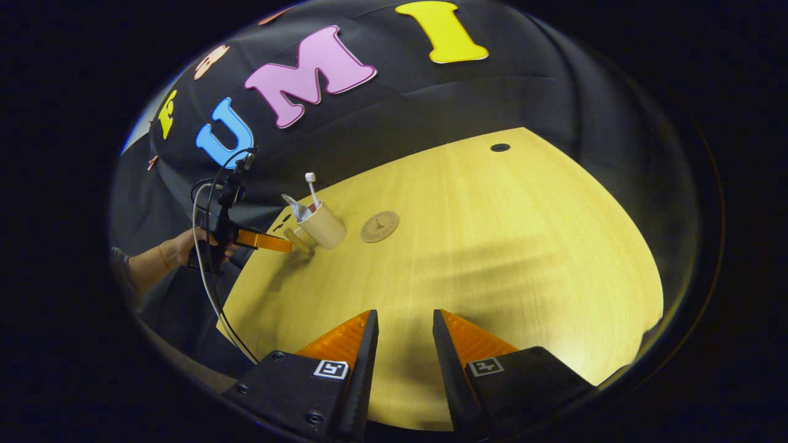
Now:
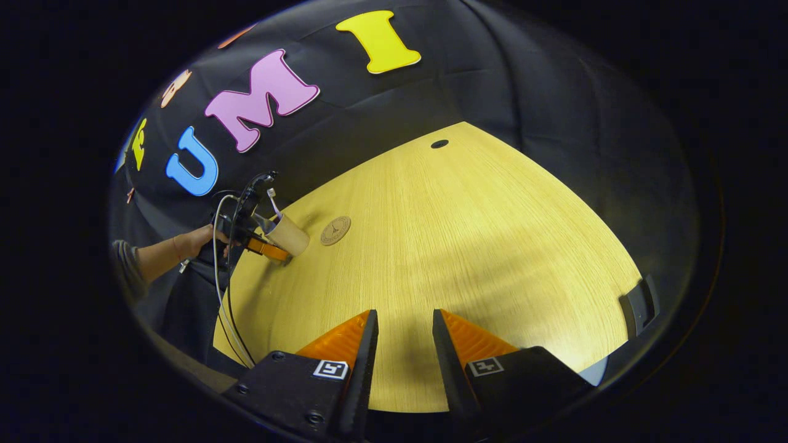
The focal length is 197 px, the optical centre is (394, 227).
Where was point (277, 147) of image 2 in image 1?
[321, 126]
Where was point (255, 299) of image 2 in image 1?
[275, 285]
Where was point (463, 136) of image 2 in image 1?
[523, 143]
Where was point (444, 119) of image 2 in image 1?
[505, 121]
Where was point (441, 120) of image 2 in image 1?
[501, 122]
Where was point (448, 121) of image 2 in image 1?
[508, 125]
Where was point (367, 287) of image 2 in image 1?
[413, 298]
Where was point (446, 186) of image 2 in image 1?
[511, 196]
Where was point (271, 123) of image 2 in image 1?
[318, 101]
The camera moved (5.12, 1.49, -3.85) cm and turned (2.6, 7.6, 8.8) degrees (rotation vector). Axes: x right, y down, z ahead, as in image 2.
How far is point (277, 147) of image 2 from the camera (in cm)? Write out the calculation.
In image 1: (321, 126)
Lens distortion: too large to triangulate
Estimated depth ≈ 55.4 cm
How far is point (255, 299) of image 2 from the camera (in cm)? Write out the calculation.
In image 1: (275, 285)
Lens distortion: too large to triangulate
Estimated depth ≈ 42.1 cm
